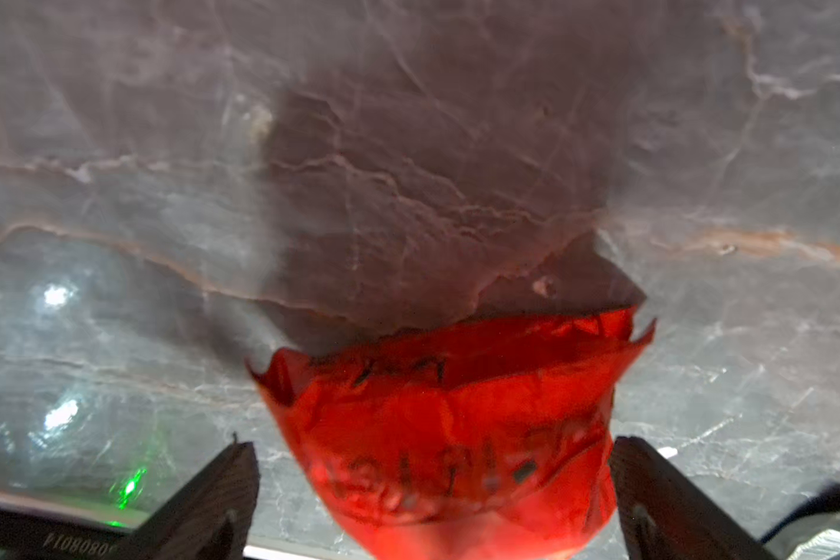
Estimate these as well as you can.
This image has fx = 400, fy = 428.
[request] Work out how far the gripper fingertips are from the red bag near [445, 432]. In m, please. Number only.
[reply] 0.033
